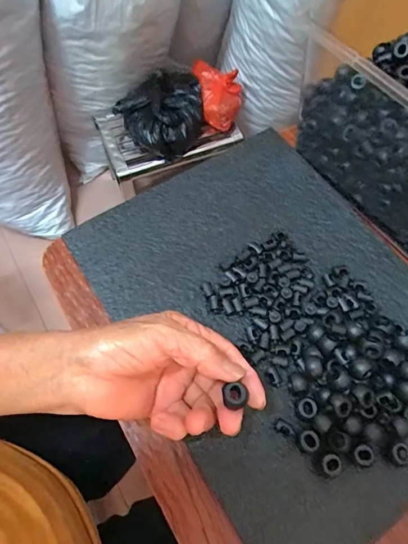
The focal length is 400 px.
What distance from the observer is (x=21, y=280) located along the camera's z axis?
1.048 m

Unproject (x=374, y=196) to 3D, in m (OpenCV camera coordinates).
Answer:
(0.157, -0.069, 0.365)

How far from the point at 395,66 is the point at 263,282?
0.257 metres

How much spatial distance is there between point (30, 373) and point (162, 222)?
178 mm

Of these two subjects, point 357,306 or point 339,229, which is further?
point 339,229

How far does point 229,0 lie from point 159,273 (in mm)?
831

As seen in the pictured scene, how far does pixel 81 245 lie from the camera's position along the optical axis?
1.196 ft

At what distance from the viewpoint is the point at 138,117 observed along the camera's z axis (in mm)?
865

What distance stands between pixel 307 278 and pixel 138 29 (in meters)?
0.642

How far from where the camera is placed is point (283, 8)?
69.1 cm

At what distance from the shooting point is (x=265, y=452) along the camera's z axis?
11.43 inches

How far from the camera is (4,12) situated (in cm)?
66.7

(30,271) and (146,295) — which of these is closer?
(146,295)

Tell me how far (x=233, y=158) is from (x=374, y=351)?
0.232 metres

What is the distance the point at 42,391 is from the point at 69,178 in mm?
927

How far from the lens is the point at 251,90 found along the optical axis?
900 millimetres

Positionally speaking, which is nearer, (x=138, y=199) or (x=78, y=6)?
(x=138, y=199)

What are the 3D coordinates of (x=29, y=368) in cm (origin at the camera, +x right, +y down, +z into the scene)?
(-11.2, 6.2, 25.5)

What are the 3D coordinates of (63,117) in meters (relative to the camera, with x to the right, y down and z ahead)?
(-0.346, -0.381, 0.979)

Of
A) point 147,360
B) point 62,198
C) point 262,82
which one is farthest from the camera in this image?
point 62,198

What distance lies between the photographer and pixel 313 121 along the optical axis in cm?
37.3

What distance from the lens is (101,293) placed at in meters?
0.343

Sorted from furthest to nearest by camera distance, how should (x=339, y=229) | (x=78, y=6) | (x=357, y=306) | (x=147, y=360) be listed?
(x=78, y=6), (x=339, y=229), (x=357, y=306), (x=147, y=360)
